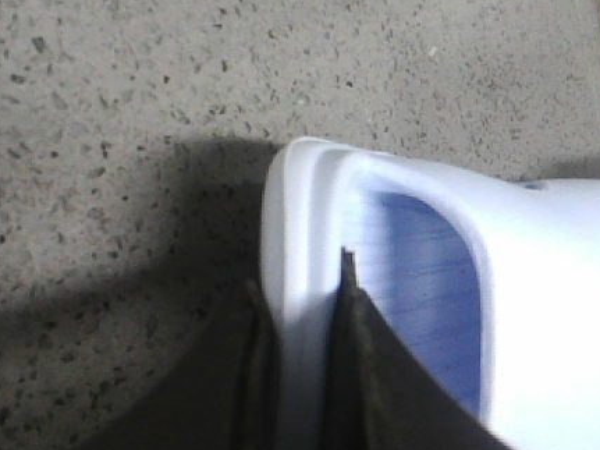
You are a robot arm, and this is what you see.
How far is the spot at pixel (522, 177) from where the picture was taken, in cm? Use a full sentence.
From the lens, the spot at pixel (522, 177) is about 27.7cm away.

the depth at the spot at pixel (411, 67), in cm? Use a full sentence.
The spot at pixel (411, 67) has a depth from the camera of 22.9cm.

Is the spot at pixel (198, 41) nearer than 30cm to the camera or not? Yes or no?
Yes

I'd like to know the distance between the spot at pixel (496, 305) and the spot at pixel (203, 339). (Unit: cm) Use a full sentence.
The distance of the spot at pixel (496, 305) from the spot at pixel (203, 339) is about 8.1cm.

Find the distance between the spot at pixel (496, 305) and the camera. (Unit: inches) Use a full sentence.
The spot at pixel (496, 305) appears at a camera distance of 6.2in.

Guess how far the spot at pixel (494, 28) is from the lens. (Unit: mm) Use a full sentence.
From the lens, the spot at pixel (494, 28) is about 280mm away.

